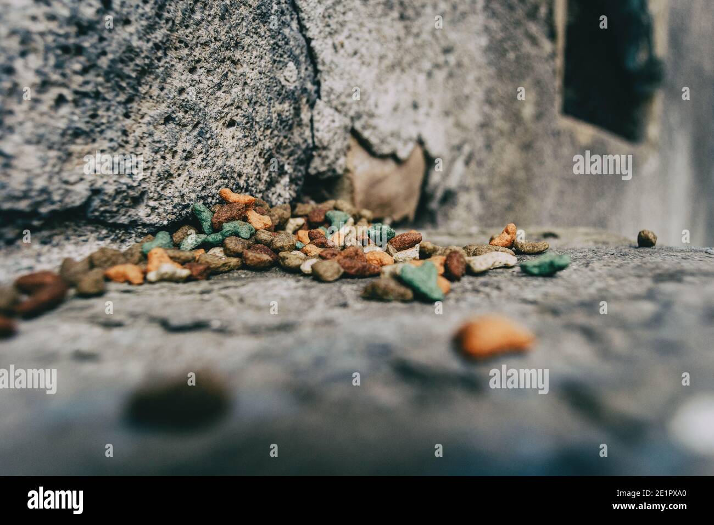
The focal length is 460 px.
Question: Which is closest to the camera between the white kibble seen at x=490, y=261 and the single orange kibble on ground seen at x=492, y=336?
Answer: the single orange kibble on ground

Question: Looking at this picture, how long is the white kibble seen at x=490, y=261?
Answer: 0.012 m

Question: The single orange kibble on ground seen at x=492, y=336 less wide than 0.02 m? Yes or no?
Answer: yes

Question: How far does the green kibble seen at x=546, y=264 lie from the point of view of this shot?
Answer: 0.104 m

